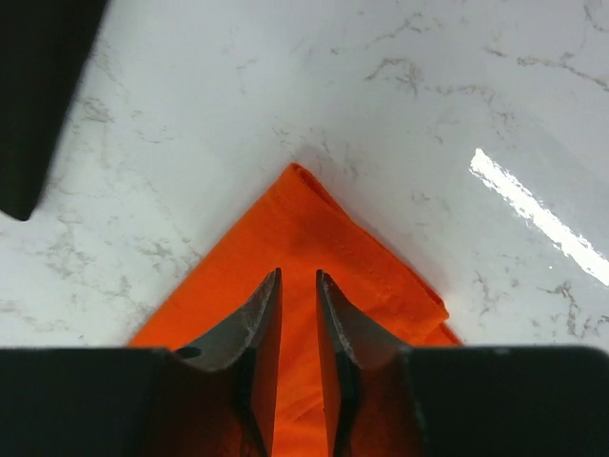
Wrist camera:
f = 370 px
From the viewpoint of this photo, the orange cloth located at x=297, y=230 is 164 mm away.
